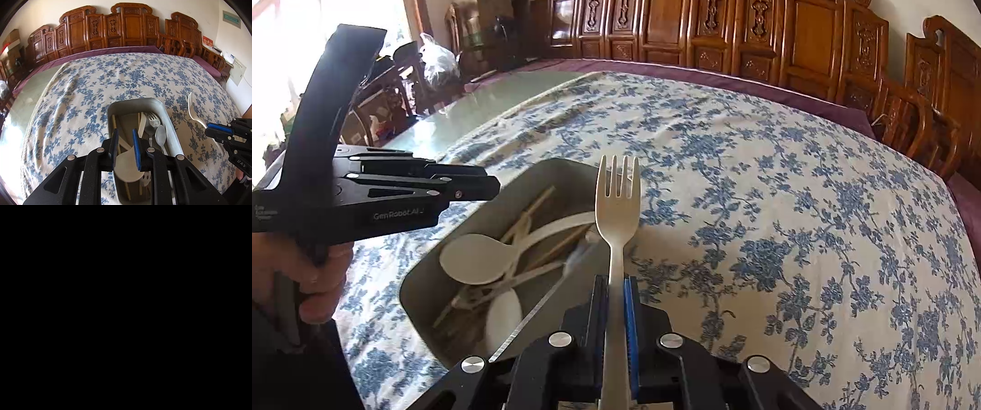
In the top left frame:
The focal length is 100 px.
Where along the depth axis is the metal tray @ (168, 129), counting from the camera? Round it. Around 19 centimetres.
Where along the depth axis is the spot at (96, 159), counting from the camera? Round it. Around 7 centimetres.
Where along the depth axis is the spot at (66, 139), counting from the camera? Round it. Around 20 centimetres.
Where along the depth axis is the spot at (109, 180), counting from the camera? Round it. Around 15 centimetres.
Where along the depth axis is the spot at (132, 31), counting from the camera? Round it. Around 93 centimetres.
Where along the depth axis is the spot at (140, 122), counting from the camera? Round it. Around 22 centimetres.
